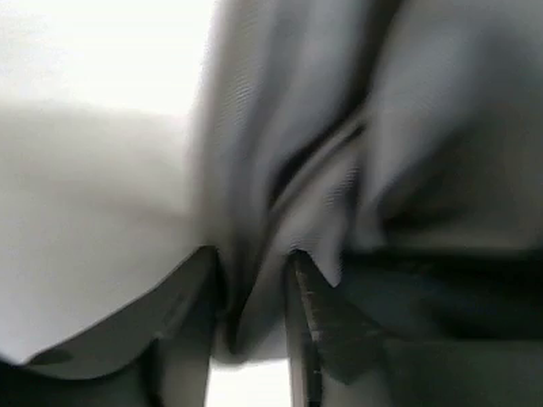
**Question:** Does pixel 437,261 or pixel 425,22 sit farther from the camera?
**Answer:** pixel 437,261

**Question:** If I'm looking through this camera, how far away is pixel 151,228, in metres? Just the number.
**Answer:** 0.135

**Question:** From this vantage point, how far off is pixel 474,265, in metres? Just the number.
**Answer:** 0.136

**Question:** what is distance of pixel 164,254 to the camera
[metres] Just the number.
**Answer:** 0.142

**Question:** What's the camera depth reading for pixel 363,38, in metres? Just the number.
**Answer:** 0.122

